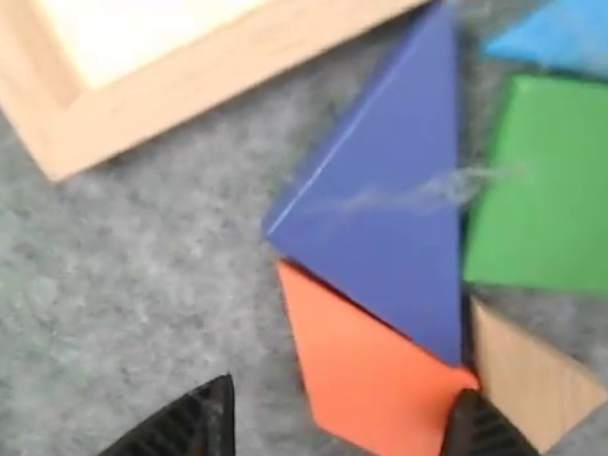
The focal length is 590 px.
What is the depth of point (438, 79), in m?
0.091
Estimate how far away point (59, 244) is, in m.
0.116
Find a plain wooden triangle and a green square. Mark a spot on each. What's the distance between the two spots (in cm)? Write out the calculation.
Plain wooden triangle: at (531, 382), depth ~ 11.4 cm
Green square: at (574, 184), depth ~ 9.7 cm
Difference in the image plane ~ 3.5 cm
Depth difference = 11.4 - 9.7 = 1.7 cm
Total distance = sqrt(difference in the image plane**2 + depth difference**2) = sqrt(3.5**2 + 1.7**2) = 3.9 cm
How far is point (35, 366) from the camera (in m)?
0.129
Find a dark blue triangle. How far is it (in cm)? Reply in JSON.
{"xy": [385, 238], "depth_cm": 10.3}
